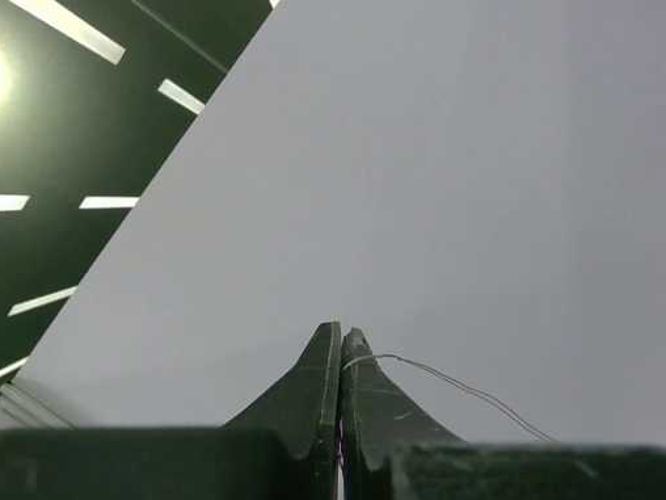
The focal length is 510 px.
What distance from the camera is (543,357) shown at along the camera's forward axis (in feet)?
2.39

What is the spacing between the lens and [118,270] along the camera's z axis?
0.72 metres

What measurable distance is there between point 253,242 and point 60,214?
2408 millimetres

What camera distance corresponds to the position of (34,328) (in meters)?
3.12

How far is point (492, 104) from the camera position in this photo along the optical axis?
69.6 centimetres

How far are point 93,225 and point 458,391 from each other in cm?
286.8

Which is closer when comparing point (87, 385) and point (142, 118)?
point (87, 385)

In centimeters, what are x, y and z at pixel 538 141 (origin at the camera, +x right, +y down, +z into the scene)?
(28.0, -14.8, 70.0)

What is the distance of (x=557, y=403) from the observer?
73.4 cm

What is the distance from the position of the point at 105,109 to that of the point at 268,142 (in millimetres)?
2155

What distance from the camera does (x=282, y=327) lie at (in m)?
0.73

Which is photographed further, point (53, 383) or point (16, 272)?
point (16, 272)

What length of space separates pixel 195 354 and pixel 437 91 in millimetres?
497

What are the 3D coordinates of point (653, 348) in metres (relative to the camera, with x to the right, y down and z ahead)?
(0.463, 0.142, 0.724)

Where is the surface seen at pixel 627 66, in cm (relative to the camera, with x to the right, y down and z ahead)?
(39.5, -24.6, 68.9)

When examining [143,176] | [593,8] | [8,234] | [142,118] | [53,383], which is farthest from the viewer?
[143,176]

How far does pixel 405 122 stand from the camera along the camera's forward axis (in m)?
0.70

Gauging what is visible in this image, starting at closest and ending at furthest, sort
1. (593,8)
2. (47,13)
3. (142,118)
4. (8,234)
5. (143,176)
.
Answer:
(593,8) < (47,13) < (8,234) < (142,118) < (143,176)

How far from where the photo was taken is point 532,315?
0.72 meters

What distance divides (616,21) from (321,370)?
30.10 inches

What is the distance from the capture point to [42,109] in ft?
7.05

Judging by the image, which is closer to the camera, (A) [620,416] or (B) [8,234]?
(A) [620,416]

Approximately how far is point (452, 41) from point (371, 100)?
13.2cm
